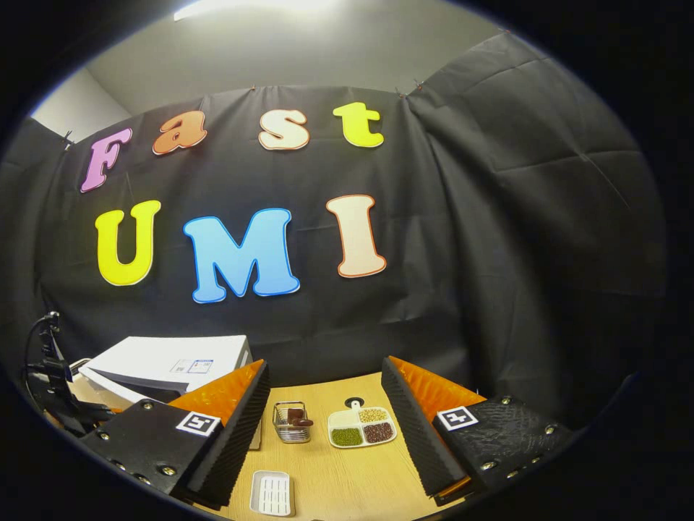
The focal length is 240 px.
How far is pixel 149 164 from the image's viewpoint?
1.753 feet

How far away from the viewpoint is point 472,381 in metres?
0.655

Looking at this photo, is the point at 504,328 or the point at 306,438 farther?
the point at 504,328

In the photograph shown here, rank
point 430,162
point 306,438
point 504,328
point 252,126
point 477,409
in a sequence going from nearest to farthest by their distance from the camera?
1. point 477,409
2. point 306,438
3. point 504,328
4. point 252,126
5. point 430,162

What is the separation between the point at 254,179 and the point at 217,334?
58.8 cm

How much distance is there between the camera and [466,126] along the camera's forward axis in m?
0.619

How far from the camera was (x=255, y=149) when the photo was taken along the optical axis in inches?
26.61

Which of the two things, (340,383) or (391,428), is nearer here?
(391,428)

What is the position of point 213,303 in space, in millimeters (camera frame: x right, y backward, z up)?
(-410, -618, -152)

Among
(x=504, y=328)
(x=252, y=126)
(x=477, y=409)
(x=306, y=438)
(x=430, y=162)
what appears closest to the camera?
(x=477, y=409)

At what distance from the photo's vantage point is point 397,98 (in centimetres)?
84.5

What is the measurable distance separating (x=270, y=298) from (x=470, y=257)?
66.7 cm

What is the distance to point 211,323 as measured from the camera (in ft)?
2.002

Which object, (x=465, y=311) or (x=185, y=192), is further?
(x=465, y=311)

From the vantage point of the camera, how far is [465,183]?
2.274ft

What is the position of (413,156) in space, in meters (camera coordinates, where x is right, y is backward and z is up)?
(0.278, -0.823, 0.472)

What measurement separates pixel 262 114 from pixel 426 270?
3.001 ft

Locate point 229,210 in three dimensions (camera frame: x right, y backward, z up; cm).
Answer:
(-36.6, -64.7, 18.1)

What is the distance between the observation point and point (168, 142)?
556 millimetres

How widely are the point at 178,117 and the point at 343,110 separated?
687 mm

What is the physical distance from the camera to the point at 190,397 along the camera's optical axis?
77 mm

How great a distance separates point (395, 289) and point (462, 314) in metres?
0.274

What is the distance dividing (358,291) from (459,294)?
0.366m
